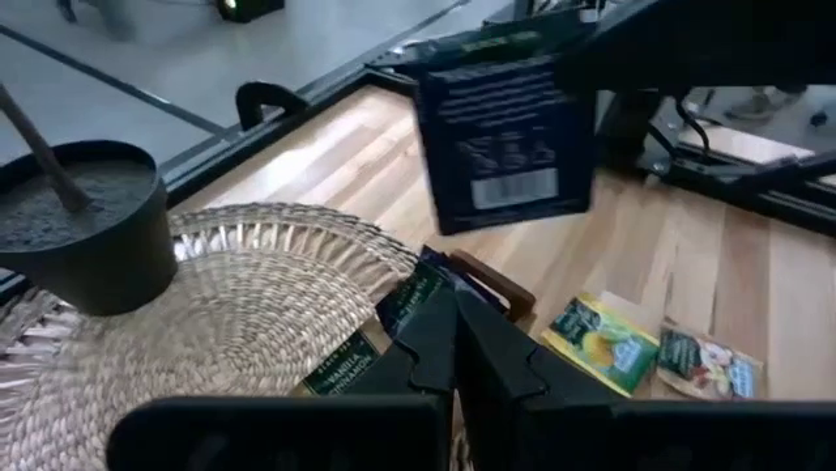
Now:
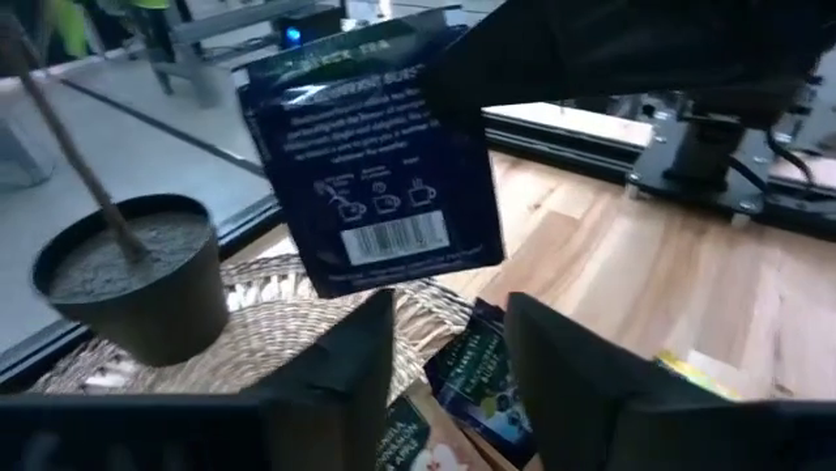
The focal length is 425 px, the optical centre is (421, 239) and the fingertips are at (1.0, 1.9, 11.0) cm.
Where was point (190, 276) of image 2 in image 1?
[139, 227]
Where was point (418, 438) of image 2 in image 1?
[370, 366]
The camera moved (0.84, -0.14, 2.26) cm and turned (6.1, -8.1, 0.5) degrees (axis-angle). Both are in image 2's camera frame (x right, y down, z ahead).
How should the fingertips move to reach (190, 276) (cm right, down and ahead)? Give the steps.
In image 1: (139, 227)
Lens distortion: small
Corrected for the turn = (139, 227) rotated by (-6.1, 8.1, -0.5) degrees = (218, 274)
Shift in x = 218 - 190 = 28 px
Pixels from centre = 218 - 421 = -203 px
Depth = (focal length * move right - pixels from centre * move ahead) / shift = (425 * 0.84 - (-203) * 2.26) / 28 = (357 - (-458.78)) / 28 = 815.78 / 28 = 29.1 cm
Right of the camera ≈ -16.0 cm
Down from the camera ≈ 2.6 cm
Offset = (right, down, depth) - fingertips = (-16.0, 2.6, 29.1) - (1.0, 1.9, 11.0) = (-17.0, 0.7, 18.1) cm
Between the fingers? no
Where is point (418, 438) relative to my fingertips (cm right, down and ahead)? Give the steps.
In image 1: (370, 366)
Lens distortion: small, but the parallax is too slight for a reliable depth
Depth by eye ≈ 22.4 cm
Right of the camera = (x - centre x) * depth / focal length = (418 - 421) * 22.4 / 425 = -0.2 cm
Down from the camera = (y - centre y) * depth / focal length = (438 - 239) * 22.4 / 425 = 10.5 cm
Offset = (right, down, depth) - fingertips = (-0.2, 10.5, 22.4) - (1.0, 1.9, 11.0) = (-1.2, 8.6, 11.4) cm
Between the fingers? no
